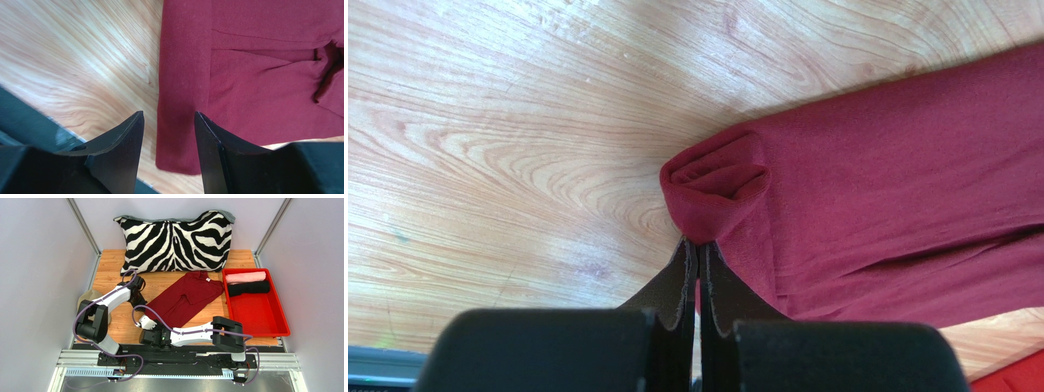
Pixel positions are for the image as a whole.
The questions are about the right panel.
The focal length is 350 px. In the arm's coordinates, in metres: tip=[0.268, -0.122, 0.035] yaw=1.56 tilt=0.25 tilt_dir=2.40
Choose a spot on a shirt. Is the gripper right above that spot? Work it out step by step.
Shirt: pixel (715, 192)
Where the gripper would land: (690, 202)
Error right in the image: about 0.009 m
Error up in the image: about 0.015 m
Image right, in the arm's axes = (cos(yaw), sin(yaw)) = (cos(1.56), sin(1.56)) = (0.011, 1.000)
Image up, in the arm's axes = (-sin(yaw), cos(yaw)) = (-1.000, 0.011)
Move = error right * image right + error up * image up = 0.009 * (0.011, 1.000) + 0.015 * (-1.000, 0.011) = (-0.015, 0.009) m
Target = tip + move = (0.268, -0.122) + (-0.015, 0.009) = (0.253, -0.113) m
Length of the move = sqrt((-0.015)^2 + 0.009^2) = 0.017 m
Lined up (within 0.02 m)? 0.017 < 0.02, so yes
